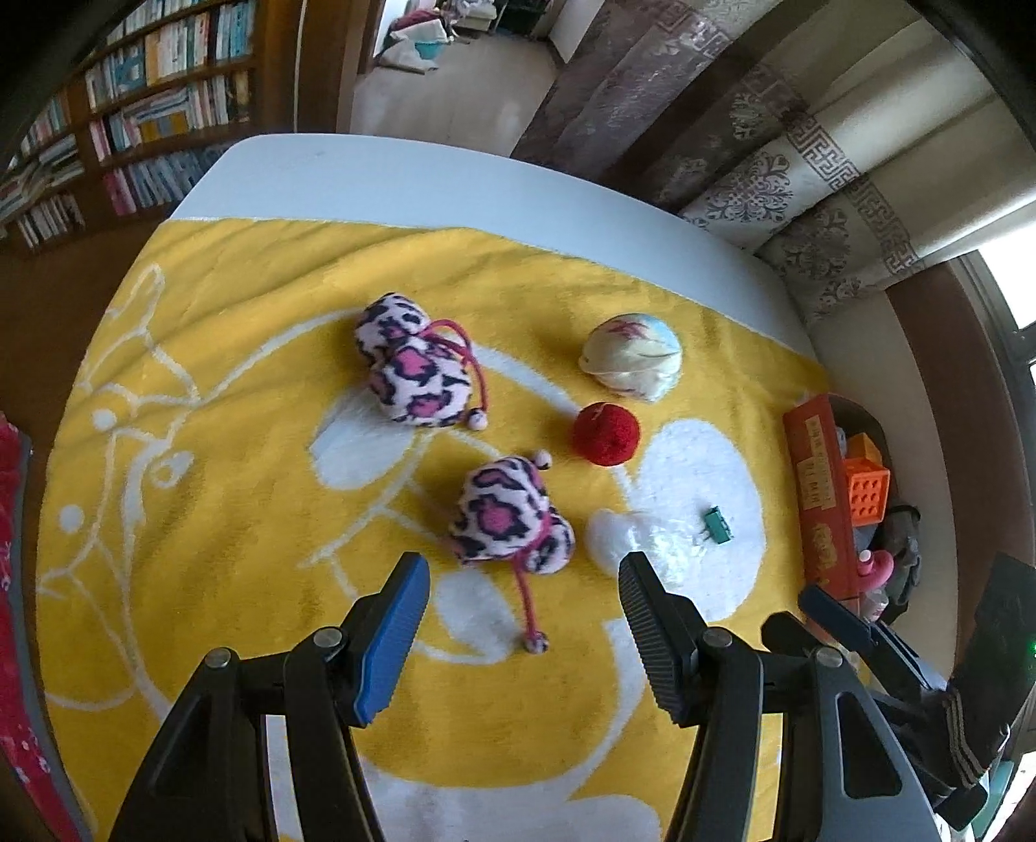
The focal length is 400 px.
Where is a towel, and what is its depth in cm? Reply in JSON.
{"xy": [232, 486], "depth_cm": 17.3}
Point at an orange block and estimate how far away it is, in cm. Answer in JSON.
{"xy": [865, 504], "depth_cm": 26.7}
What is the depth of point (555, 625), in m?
0.211
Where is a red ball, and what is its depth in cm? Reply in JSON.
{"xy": [606, 431], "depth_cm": 22.4}
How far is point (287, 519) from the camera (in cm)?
18.0
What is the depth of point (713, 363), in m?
0.331
